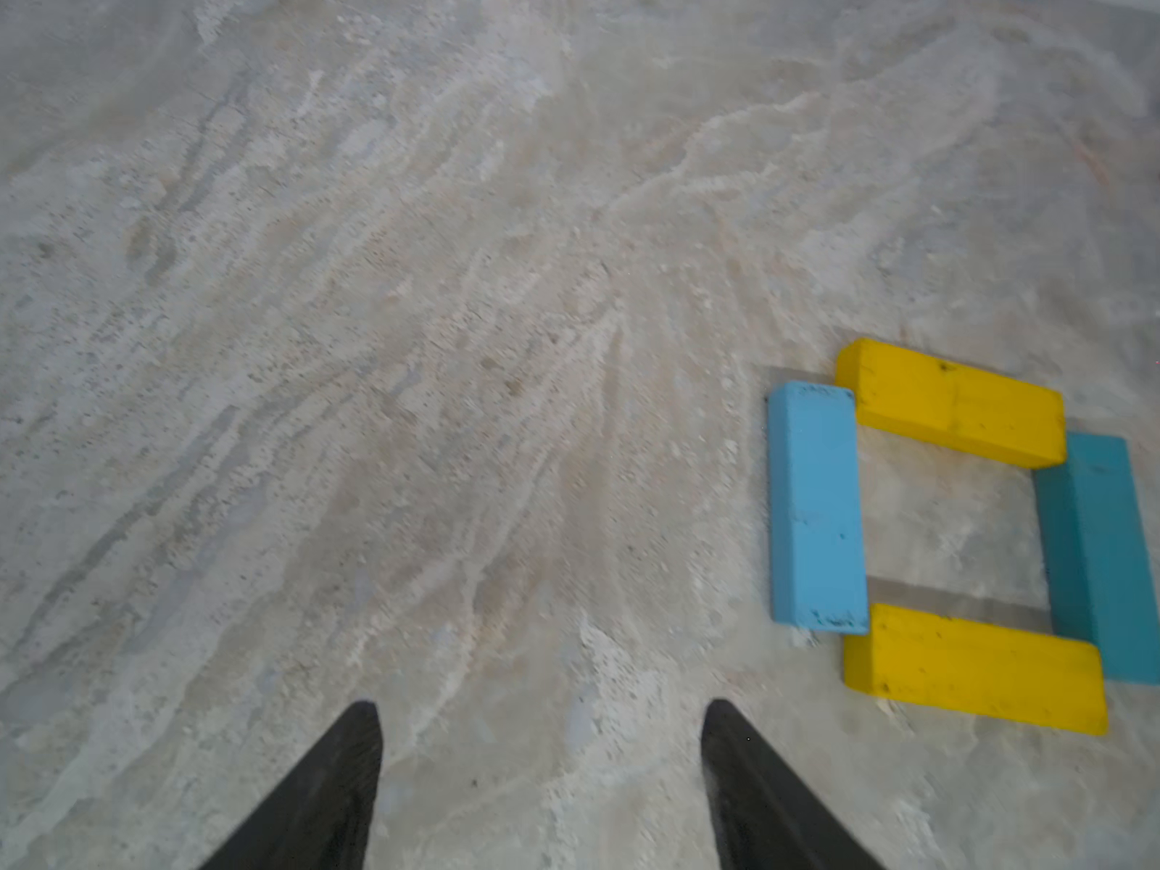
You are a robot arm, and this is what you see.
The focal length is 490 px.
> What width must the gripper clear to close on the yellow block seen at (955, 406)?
3.2 centimeters
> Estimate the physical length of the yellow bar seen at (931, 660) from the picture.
9.3 centimeters
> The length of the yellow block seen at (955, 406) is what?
9.3 centimeters
